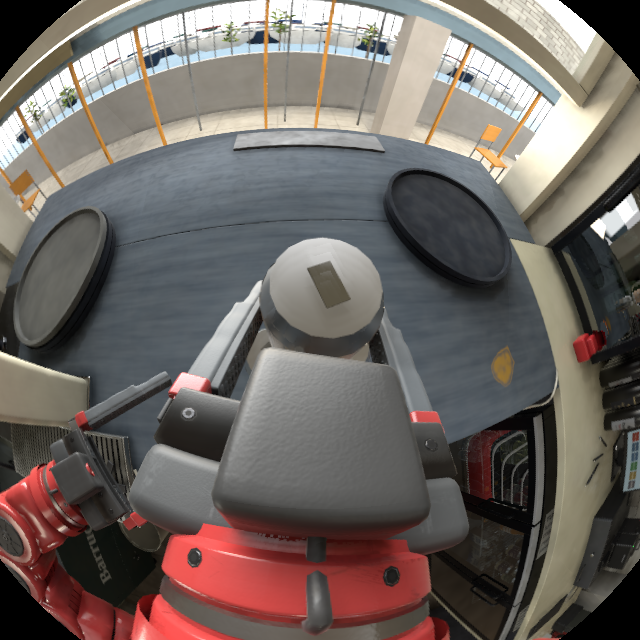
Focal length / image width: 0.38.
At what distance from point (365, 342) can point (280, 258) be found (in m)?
0.058

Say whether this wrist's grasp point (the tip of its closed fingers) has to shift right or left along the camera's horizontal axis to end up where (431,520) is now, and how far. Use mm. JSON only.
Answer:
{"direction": "right", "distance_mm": 26}

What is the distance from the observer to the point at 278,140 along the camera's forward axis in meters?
0.540

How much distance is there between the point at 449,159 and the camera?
0.648 metres

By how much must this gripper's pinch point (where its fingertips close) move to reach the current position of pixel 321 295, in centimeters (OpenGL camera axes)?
(0.1, -0.3, 6.1)

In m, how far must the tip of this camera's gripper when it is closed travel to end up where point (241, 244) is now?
0.308

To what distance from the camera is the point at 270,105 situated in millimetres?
2536

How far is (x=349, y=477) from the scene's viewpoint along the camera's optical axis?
0.092 feet

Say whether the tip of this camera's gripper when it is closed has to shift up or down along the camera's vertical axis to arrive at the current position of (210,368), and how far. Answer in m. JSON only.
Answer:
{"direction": "down", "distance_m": 0.032}

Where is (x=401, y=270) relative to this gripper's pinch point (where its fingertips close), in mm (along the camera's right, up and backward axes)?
(154, 79, -261)

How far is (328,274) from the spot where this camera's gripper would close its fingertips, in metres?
0.057

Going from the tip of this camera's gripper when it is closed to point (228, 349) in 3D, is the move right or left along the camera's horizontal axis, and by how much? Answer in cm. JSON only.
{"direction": "left", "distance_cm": 3.7}

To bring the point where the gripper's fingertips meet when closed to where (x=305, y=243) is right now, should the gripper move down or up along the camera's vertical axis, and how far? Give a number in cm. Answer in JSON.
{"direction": "up", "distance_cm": 2.5}

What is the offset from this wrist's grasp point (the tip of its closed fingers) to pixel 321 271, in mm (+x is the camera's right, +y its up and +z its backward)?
(1, 9, 57)

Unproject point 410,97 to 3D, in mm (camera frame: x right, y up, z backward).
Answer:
(961, 2362, -1645)

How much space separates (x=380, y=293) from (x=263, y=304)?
5.7 cm

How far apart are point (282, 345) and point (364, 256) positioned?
0.061 metres

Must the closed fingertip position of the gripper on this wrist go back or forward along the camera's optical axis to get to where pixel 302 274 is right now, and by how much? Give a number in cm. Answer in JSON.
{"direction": "back", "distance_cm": 5.7}

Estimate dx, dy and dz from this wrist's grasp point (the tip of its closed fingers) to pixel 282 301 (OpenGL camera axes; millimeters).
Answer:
(-16, -6, 63)

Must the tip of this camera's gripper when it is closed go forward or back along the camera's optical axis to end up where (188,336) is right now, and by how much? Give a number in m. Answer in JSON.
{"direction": "forward", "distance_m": 0.174}
